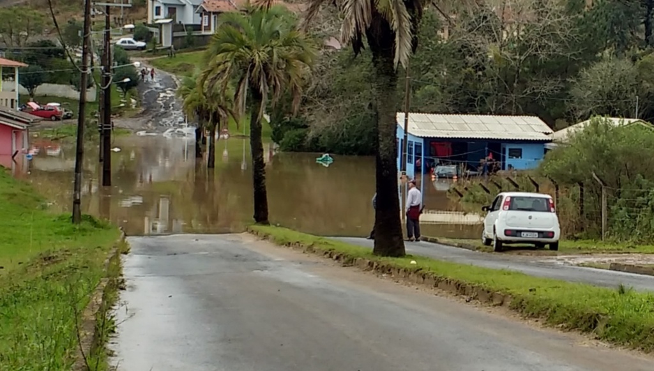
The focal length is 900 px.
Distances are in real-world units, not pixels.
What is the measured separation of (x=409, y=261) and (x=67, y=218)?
1712 cm

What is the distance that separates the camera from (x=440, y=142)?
2667 inches

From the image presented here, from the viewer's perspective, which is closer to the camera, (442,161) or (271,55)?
(271,55)

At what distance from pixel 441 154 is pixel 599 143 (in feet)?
133

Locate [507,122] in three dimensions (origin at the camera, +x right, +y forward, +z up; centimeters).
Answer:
(1352, 6762, 474)

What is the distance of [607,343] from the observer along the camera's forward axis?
9820mm

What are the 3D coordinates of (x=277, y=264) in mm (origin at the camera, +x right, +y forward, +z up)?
(-1119, 20406, -1790)

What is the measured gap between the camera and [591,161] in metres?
29.3

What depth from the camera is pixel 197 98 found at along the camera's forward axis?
68.8 m

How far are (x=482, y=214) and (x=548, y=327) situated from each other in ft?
94.1

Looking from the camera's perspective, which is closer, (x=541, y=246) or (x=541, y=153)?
(x=541, y=246)

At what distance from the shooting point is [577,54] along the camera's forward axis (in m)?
76.5

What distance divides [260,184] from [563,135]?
1213 inches

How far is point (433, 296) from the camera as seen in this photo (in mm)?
14273

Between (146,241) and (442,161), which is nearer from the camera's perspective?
(146,241)

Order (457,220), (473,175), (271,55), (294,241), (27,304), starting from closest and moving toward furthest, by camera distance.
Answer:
(27,304), (294,241), (271,55), (457,220), (473,175)

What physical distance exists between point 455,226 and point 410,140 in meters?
29.6

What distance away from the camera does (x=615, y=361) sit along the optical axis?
8859mm

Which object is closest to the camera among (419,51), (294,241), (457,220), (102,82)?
(294,241)

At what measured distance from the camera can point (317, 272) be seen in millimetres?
18453

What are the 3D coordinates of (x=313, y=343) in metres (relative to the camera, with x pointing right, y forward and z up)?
(-0.14, 9.76, -1.71)

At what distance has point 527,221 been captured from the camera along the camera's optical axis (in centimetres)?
2467

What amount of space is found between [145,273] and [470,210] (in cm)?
2644
